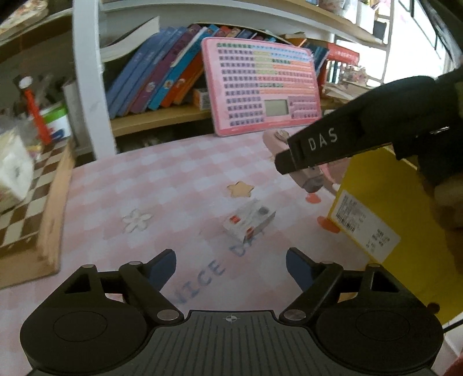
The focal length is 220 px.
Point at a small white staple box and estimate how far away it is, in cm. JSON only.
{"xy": [250, 221], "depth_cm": 22.7}
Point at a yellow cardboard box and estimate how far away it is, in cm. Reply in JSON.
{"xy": [385, 214], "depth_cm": 18.0}
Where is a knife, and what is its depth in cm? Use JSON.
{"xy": [310, 176], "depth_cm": 16.1}
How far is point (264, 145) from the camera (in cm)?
39.8
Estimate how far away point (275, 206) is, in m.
0.268
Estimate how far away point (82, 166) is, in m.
0.323
